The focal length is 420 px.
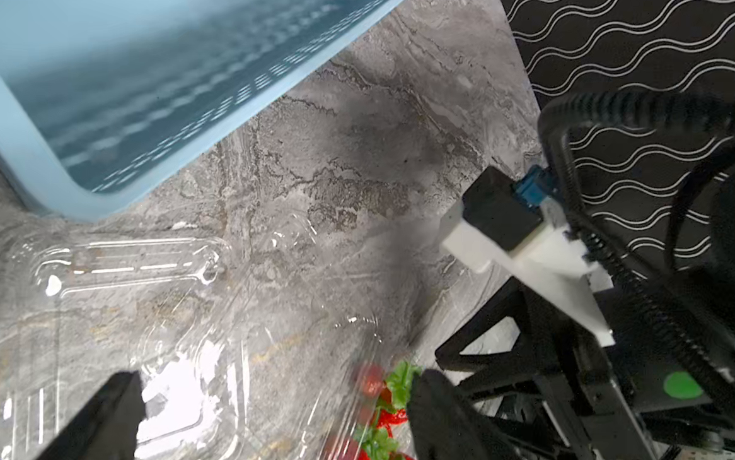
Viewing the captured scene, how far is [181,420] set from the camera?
0.674ft

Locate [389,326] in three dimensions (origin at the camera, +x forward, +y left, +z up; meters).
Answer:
(0.336, -0.012, -0.064)

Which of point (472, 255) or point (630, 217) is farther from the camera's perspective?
point (630, 217)

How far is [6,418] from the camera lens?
0.150 metres

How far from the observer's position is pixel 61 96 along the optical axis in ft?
0.550

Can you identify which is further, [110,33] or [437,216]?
[437,216]

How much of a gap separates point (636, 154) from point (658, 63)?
12.2 cm

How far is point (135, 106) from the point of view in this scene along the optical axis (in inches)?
7.69

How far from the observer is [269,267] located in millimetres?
255

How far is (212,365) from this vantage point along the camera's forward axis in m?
0.220

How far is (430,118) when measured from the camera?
0.424 metres

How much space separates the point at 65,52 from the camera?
17.0cm

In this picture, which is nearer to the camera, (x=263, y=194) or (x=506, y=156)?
(x=263, y=194)

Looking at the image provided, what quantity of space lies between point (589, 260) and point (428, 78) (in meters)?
0.244

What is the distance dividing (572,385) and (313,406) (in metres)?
0.143

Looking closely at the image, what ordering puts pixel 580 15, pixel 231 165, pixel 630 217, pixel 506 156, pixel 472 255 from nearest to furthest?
1. pixel 231 165
2. pixel 472 255
3. pixel 506 156
4. pixel 580 15
5. pixel 630 217

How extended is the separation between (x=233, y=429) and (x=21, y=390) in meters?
0.104

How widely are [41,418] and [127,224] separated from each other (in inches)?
3.15

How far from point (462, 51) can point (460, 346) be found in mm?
325

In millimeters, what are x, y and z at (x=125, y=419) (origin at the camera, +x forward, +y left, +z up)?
(87, 51, -37)

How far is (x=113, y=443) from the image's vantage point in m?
0.081

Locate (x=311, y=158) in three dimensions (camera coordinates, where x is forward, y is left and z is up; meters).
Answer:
(0.292, 0.041, 0.048)

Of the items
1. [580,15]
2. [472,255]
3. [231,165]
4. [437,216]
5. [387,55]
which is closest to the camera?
[231,165]
